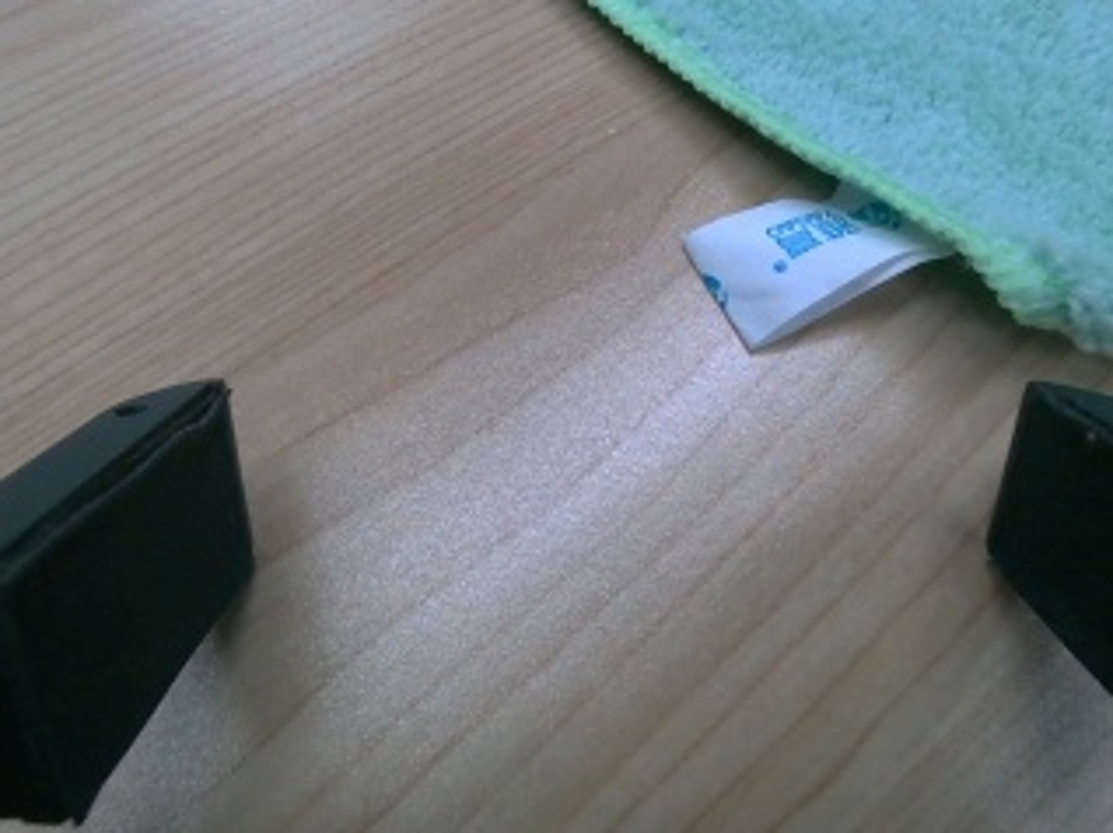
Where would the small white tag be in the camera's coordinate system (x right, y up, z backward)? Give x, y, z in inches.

(1.2, 0.9, -4.2)

